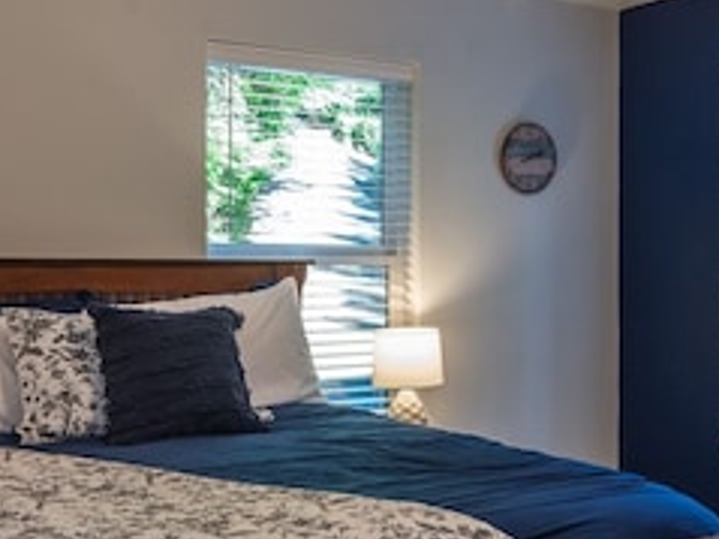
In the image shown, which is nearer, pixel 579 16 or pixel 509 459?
pixel 509 459

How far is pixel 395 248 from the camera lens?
13.7 ft

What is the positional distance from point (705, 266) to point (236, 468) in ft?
8.54

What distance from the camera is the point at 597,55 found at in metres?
4.62

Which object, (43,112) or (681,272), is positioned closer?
(43,112)

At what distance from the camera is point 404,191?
419 centimetres

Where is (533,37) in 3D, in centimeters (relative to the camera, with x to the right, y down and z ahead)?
(73, -96, 446)

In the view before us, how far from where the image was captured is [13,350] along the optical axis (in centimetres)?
288

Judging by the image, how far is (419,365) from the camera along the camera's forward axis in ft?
12.4

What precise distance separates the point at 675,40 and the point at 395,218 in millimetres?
1390

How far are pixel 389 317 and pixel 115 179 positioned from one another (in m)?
1.19

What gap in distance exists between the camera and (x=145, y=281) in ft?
11.5

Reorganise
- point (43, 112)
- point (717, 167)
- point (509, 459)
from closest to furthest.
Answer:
point (509, 459)
point (43, 112)
point (717, 167)

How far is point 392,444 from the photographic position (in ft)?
8.29

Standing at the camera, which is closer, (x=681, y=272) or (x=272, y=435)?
(x=272, y=435)

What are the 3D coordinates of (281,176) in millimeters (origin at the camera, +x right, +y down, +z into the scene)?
(-280, -335, 3952)

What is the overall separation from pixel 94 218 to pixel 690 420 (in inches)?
96.7

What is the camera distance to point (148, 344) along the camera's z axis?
287 centimetres

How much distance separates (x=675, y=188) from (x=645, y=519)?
2.74m

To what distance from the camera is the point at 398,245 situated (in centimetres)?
419

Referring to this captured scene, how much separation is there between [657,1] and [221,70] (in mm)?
1888

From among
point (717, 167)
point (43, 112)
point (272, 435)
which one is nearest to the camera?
point (272, 435)

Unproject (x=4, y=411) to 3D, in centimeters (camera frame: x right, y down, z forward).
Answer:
(-92, 37, 282)
